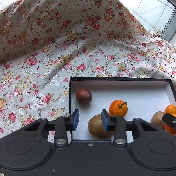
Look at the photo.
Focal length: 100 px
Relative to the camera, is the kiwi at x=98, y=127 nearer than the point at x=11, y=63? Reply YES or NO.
YES
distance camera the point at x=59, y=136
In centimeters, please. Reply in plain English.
Seen from the camera, the point at x=59, y=136 lies at a depth of 6.6 cm.
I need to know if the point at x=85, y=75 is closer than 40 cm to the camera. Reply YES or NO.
YES
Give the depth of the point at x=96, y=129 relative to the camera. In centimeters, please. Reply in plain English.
The distance from the camera to the point at x=96, y=129 is 17.1 cm.
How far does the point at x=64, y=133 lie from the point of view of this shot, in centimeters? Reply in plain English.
Measured from the camera, the point at x=64, y=133 is 7.0 cm away.
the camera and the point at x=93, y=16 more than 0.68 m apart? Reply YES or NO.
NO
